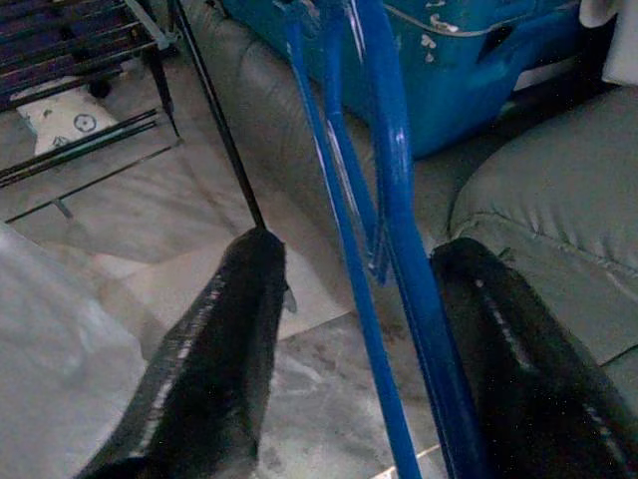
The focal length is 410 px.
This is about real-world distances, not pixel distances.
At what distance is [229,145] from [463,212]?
0.40 meters

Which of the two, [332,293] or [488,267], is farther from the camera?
[332,293]

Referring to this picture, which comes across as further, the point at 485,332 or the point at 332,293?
the point at 332,293

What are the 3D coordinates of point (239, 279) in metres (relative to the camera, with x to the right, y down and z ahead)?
(-0.015, 0.008, 0.074)

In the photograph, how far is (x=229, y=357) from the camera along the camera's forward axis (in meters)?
0.06

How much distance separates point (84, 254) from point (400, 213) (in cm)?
99.4

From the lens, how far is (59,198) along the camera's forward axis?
981mm

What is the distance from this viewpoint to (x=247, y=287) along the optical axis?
72 millimetres

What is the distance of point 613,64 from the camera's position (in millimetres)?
418

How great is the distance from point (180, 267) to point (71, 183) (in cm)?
40.7

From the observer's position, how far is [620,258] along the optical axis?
31.9 centimetres

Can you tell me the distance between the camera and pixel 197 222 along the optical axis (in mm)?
965

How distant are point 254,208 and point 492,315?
673mm

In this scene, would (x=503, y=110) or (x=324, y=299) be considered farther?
(x=324, y=299)

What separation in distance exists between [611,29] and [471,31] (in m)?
0.22

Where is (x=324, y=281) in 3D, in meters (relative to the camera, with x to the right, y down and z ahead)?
(0.006, 0.104, 0.874)

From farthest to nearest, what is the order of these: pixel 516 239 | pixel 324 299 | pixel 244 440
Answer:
1. pixel 324 299
2. pixel 516 239
3. pixel 244 440

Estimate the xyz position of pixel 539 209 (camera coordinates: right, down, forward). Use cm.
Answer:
(19.6, -2.2, 35.9)

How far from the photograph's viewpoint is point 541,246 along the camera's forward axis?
0.37m

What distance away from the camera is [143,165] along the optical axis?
1075 mm

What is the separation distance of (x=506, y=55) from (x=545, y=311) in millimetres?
419

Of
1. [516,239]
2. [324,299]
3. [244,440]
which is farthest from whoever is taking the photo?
[324,299]

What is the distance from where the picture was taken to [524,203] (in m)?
0.37
